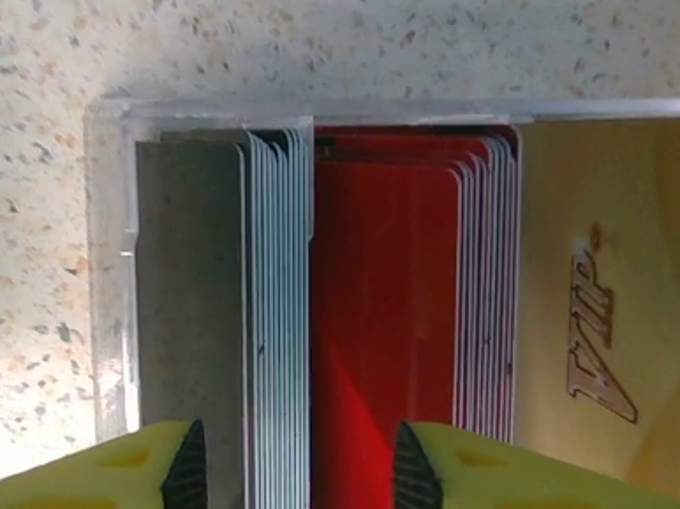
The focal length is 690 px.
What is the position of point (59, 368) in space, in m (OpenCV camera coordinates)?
(-0.072, 0.029, 0.174)

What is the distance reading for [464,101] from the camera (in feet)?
0.57

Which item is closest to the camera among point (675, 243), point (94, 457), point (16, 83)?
point (94, 457)

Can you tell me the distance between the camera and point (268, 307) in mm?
118

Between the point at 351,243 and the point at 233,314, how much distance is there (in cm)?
2.6

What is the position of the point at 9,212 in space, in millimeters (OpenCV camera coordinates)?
(-82, -10, 166)

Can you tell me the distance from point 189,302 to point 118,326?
0.05 metres

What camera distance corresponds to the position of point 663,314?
0.383ft

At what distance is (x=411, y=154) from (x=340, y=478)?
6.3 cm

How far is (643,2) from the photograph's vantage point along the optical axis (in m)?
0.17

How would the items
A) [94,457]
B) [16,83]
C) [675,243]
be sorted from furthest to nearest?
[16,83] → [675,243] → [94,457]

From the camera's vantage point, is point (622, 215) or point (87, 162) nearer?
point (622, 215)

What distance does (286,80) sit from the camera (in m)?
0.17

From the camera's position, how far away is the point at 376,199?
0.409 feet

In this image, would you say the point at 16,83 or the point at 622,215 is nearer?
the point at 622,215

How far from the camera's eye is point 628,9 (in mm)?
174

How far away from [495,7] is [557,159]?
6.1cm

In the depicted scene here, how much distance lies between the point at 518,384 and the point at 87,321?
0.10 meters

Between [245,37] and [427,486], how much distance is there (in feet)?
0.40

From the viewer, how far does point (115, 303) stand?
0.567 feet

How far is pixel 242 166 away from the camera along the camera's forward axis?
0.365ft

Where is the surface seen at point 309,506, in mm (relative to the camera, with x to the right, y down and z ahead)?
(-6, 47, 132)

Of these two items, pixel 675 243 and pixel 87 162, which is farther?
pixel 87 162
